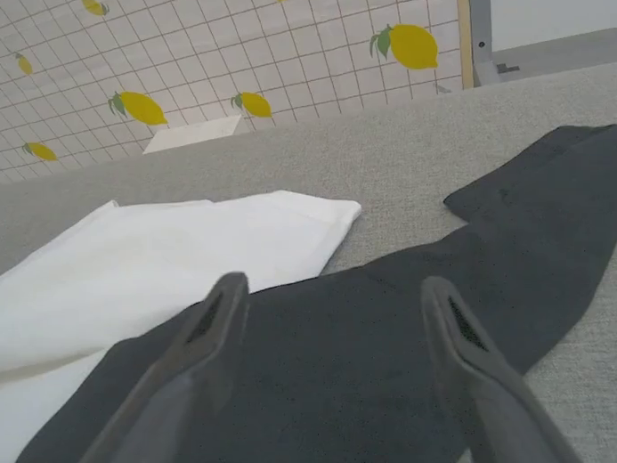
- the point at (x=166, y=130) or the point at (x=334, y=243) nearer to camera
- The point at (x=334, y=243)
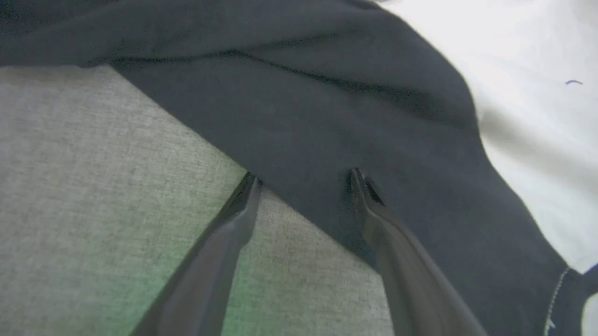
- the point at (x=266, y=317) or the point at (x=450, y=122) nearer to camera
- The point at (x=266, y=317)
